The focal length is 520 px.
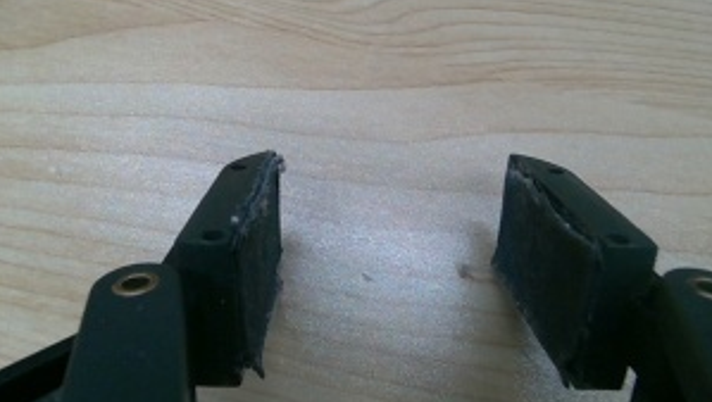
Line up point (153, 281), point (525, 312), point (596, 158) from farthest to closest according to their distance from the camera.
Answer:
point (596, 158)
point (525, 312)
point (153, 281)

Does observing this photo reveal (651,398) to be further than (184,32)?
No

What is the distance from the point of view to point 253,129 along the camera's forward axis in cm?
12.3

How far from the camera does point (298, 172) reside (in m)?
0.118

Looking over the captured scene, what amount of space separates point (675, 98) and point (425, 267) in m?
0.081

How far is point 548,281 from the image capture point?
79 mm

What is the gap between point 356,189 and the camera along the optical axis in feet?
0.382

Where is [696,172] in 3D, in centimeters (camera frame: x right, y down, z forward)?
(7.9, -0.7, 12.1)

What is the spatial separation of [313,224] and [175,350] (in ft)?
0.195

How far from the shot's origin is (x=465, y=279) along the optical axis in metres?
0.107

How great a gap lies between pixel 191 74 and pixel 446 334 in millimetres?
88

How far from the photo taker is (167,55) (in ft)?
0.438

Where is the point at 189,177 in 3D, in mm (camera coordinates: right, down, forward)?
(-38, -5, 117)

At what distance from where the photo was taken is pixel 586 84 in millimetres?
132

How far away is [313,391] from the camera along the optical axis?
0.097m

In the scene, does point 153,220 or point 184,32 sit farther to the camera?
point 184,32

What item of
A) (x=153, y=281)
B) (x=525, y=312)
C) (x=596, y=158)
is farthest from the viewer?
(x=596, y=158)

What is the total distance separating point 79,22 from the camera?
13.8cm

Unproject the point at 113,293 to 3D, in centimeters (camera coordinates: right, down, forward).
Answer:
(-2.9, 1.1, 6.3)

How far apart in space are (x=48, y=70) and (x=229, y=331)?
0.330ft

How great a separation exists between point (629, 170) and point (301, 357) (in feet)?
0.280

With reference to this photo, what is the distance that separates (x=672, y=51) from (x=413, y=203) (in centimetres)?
8.6

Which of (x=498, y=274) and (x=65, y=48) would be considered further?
(x=65, y=48)
